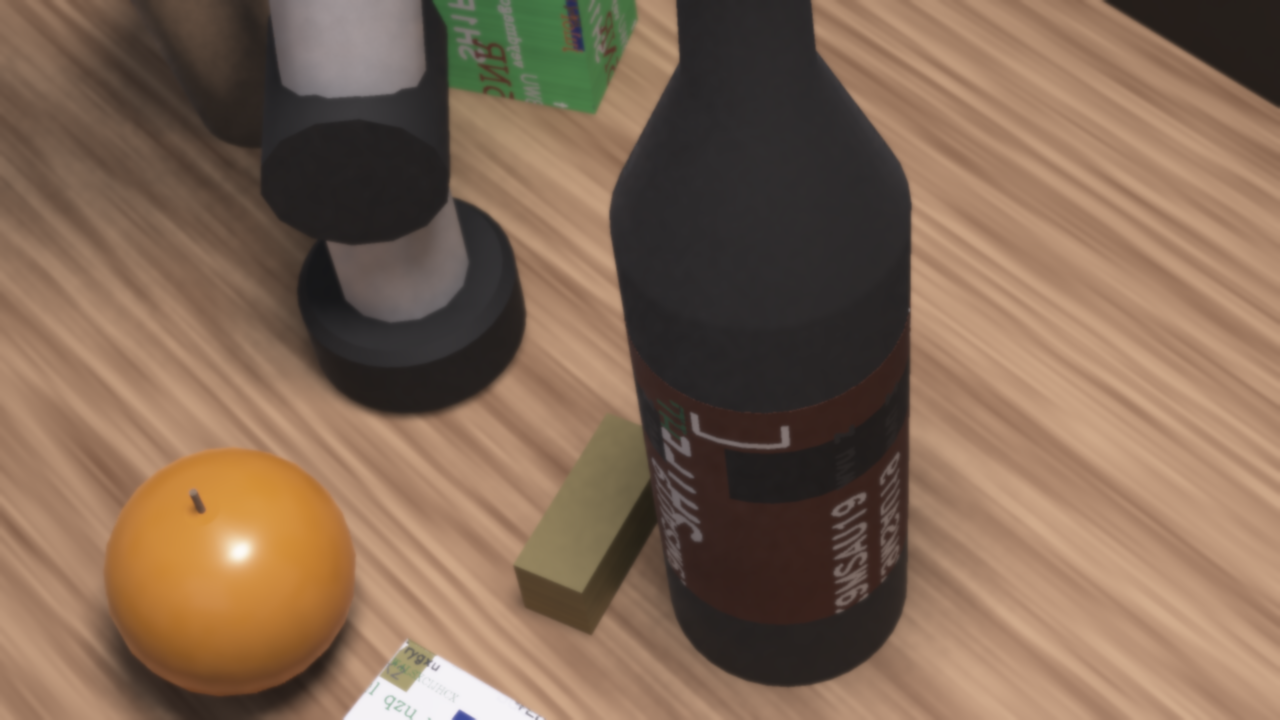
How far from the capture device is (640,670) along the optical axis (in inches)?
26.71

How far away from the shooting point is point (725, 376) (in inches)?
21.22

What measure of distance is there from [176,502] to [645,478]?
14.6cm

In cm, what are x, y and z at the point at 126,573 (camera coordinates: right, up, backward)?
(-15.3, -6.4, -64.5)

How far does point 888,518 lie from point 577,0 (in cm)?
24.8

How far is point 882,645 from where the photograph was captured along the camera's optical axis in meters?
0.675

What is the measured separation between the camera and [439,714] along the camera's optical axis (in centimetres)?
60.5

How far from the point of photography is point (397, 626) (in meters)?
0.696

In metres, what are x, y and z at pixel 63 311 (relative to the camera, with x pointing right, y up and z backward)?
(-0.210, 0.018, -0.786)

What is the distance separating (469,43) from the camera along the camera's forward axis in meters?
0.808

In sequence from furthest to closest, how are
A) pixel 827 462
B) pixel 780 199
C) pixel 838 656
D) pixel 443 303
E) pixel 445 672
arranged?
pixel 443 303 → pixel 838 656 → pixel 445 672 → pixel 827 462 → pixel 780 199

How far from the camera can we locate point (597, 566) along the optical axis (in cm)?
67.0

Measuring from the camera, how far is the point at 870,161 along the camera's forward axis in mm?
519

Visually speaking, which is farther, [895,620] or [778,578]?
[895,620]

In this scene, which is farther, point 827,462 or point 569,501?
point 569,501

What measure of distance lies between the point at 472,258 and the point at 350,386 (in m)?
0.060

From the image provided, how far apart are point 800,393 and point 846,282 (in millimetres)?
37

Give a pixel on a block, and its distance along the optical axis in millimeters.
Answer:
(590, 530), 678 millimeters
